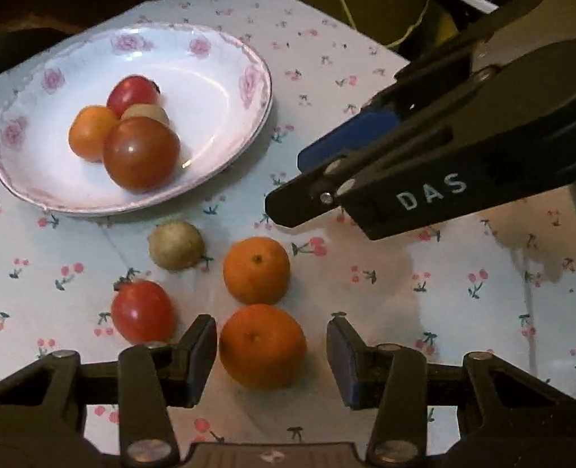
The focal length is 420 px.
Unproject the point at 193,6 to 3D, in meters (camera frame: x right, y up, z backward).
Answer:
(-0.091, 0.221, -0.359)

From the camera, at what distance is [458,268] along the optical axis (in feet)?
0.71

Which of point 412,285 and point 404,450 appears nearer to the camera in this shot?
point 404,450

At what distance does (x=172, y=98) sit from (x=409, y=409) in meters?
0.26

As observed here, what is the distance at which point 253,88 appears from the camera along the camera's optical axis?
25.2 centimetres

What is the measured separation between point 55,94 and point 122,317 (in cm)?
19.2

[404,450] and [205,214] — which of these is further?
[205,214]

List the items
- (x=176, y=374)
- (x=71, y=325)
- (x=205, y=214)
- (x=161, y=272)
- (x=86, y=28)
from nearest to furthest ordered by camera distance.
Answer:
(x=176, y=374) → (x=71, y=325) → (x=161, y=272) → (x=205, y=214) → (x=86, y=28)

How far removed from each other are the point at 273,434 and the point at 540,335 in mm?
149

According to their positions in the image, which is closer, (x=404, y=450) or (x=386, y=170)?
(x=404, y=450)

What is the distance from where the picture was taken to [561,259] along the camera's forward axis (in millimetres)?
222

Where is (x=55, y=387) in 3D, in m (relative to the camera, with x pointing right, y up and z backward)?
(-0.048, -0.032, -0.073)

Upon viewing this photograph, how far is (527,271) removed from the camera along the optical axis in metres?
0.22

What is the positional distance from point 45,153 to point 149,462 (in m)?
0.24

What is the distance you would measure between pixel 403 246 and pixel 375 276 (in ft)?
0.09

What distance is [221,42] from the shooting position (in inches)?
10.85

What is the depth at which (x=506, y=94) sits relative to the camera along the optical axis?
9.3cm

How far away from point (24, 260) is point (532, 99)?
9.48 inches

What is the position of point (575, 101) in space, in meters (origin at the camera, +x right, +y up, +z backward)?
(0.062, 0.028, -0.072)

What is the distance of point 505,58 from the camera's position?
0.368 ft

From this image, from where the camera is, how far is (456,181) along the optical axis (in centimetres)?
10.1

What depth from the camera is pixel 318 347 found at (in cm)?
18.9

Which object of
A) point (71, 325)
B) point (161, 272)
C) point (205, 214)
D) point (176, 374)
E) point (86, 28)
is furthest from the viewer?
point (86, 28)
